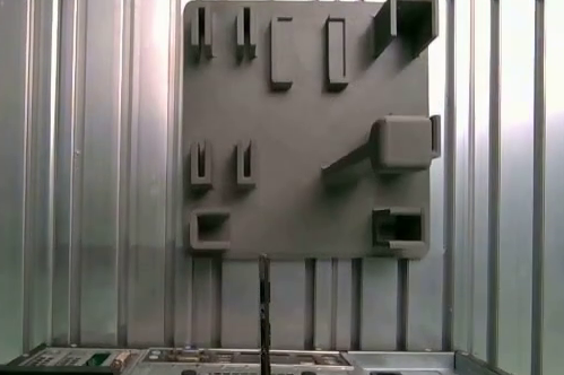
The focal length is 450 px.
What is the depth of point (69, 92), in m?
0.376
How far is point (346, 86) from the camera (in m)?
0.369
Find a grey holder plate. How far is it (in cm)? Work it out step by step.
Location: (288, 87)
Opposite edges: (310, 2), (312, 256)
Apparent size = √((312 − 310)² + (256 − 2)²) = 254 px
Physical size ≈ 21.4 cm
Depth = focal length × physical size ÷ apparent size = 450 × 21.4 ÷ 254 = 37.9 cm
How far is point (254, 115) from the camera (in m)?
0.374
